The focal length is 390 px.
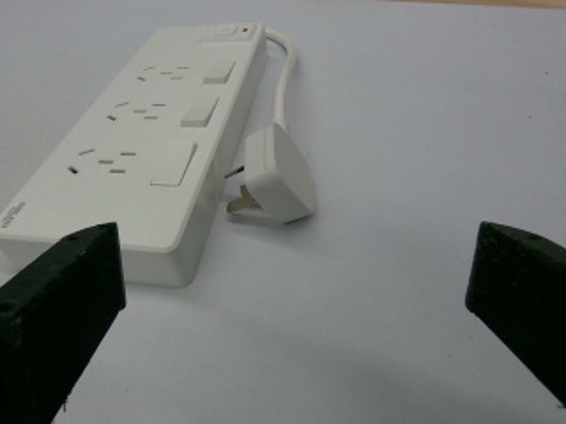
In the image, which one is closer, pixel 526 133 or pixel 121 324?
pixel 121 324

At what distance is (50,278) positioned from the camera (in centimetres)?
6.6

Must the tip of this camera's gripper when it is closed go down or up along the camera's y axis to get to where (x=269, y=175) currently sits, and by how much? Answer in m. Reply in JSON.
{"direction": "up", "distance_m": 0.023}

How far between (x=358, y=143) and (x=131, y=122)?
12.4cm

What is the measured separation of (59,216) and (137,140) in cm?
5.5

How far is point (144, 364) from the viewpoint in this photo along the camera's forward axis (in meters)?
0.13

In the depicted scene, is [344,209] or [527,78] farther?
[527,78]

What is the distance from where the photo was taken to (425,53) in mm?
282

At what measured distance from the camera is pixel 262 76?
0.28 metres

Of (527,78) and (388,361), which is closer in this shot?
(388,361)

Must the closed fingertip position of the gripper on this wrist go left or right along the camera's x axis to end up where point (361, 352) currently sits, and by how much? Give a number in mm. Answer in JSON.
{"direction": "right", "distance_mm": 25}

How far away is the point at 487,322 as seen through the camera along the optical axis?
0.09 m

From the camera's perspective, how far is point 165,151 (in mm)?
180

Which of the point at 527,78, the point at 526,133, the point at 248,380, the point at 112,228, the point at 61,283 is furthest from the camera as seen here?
the point at 527,78

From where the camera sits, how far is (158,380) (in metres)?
0.13

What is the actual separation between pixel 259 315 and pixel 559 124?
0.641 feet

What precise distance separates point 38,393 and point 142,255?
3.38 inches

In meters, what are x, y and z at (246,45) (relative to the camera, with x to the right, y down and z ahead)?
(-0.025, -0.112, 0.256)

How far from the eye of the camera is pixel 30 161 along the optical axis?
0.22 metres

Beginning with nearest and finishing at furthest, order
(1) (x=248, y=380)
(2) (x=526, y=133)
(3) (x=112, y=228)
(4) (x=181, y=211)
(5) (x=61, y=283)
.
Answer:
(5) (x=61, y=283) → (3) (x=112, y=228) → (1) (x=248, y=380) → (4) (x=181, y=211) → (2) (x=526, y=133)

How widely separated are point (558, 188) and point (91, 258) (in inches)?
7.82

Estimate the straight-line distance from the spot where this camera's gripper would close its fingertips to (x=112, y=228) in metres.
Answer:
0.05

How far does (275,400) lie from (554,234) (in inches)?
5.24

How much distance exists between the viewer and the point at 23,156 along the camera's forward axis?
0.743 ft

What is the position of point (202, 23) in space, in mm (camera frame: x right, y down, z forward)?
(-75, -176, 354)

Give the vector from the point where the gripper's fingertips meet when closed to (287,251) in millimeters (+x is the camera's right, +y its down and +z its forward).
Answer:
(0, 9, 54)

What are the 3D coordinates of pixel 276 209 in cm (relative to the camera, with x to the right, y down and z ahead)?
(-0.3, -0.1, 16.6)
